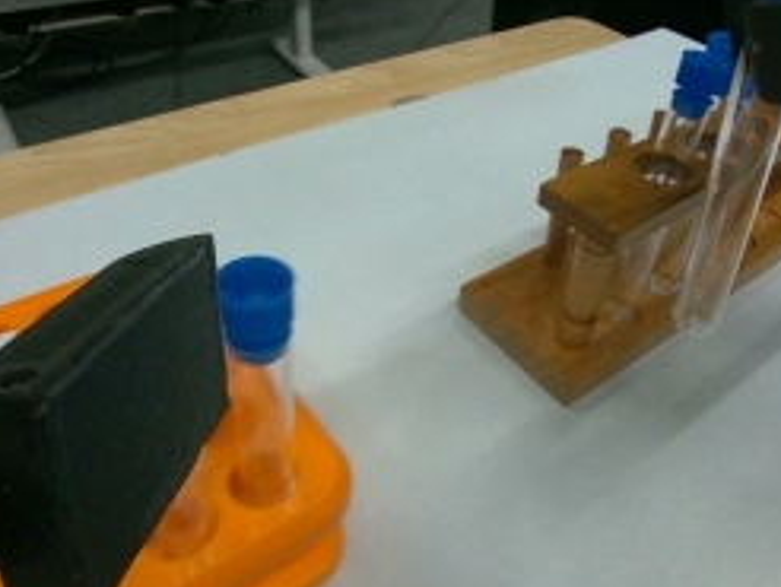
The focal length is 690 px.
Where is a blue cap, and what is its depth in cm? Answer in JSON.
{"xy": [252, 277], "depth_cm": 14.1}
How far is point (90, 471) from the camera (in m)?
0.065
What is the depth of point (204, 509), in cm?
16.5
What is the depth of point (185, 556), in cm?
16.3
